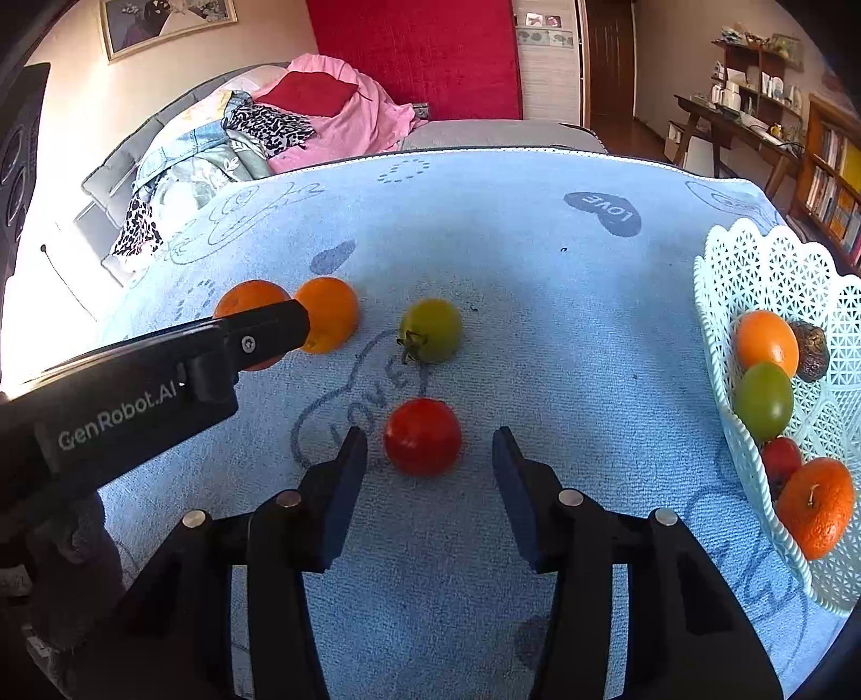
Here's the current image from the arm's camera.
> Could you tell me whether the red tomato near (423, 431) would fit into a gap 4 cm wide?
yep
> Tell me the width of the green fruit near (431, 329) in the real world. Measure in cm. Round it. Digits only.
3
> Length of the straight line joining the red tomato near (423, 431) and the green fruit near (431, 329) (cm)? Round it. Digits only.
5
> I need to know which of the green fruit near (431, 329) and the red tomato near (423, 431) is farther from the camera.
green fruit
